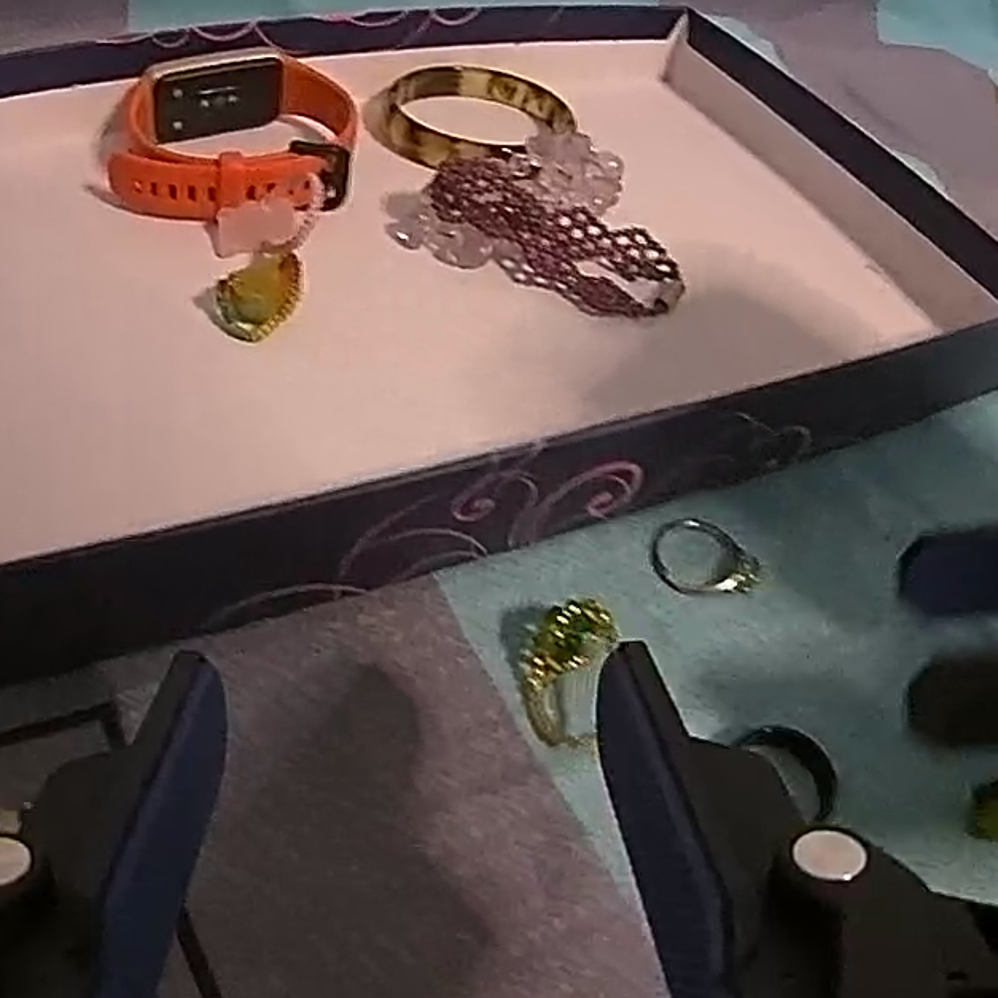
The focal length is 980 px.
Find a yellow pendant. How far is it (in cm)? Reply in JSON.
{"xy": [253, 304], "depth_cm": 21.6}
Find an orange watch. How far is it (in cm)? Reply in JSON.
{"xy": [201, 96], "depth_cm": 27.1}
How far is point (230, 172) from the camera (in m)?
0.238
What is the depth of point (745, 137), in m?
0.324
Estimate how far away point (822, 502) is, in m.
0.204
